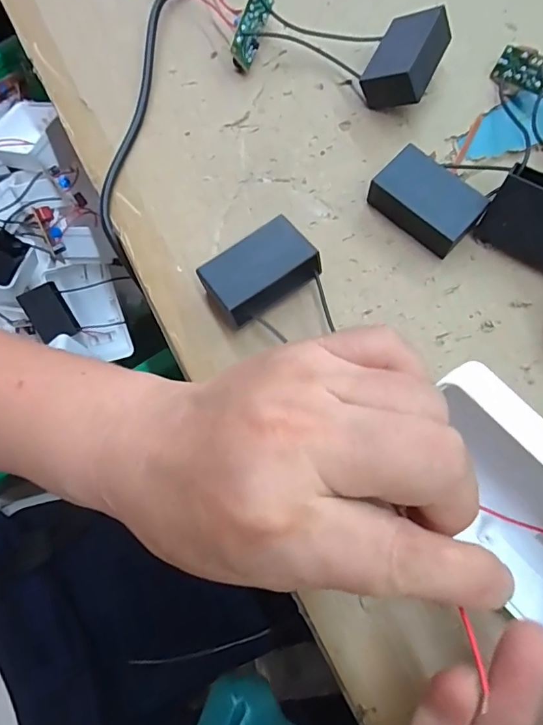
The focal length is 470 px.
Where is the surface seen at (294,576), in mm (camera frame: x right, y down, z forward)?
(6, 52, 116)

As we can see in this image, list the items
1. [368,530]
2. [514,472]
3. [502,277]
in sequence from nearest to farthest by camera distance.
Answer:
[368,530] → [514,472] → [502,277]

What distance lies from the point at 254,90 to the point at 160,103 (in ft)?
0.169

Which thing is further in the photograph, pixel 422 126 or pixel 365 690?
pixel 422 126

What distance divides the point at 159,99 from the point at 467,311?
0.648ft

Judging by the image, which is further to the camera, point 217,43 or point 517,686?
point 217,43

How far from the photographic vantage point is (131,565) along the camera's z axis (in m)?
0.360

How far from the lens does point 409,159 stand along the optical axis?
22.0 cm

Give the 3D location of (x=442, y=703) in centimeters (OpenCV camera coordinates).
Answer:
(5.1, 10.0, 13.9)

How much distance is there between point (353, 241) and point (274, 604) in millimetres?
277

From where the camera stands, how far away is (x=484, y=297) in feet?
0.711

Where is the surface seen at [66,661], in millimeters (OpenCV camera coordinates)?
(-138, 202, 327)

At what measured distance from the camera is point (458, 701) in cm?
13.7

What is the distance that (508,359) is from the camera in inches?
8.18

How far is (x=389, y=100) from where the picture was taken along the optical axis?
237 mm

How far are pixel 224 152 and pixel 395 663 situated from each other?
244 mm

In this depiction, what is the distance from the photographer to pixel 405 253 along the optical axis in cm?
22.5

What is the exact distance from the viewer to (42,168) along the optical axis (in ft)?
1.279

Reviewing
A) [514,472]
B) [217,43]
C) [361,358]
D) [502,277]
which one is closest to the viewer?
[361,358]

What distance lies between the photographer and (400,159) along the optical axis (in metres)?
0.219

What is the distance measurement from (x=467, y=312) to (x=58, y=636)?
33.8cm

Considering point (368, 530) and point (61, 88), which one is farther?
point (61, 88)

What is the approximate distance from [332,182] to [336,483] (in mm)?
173
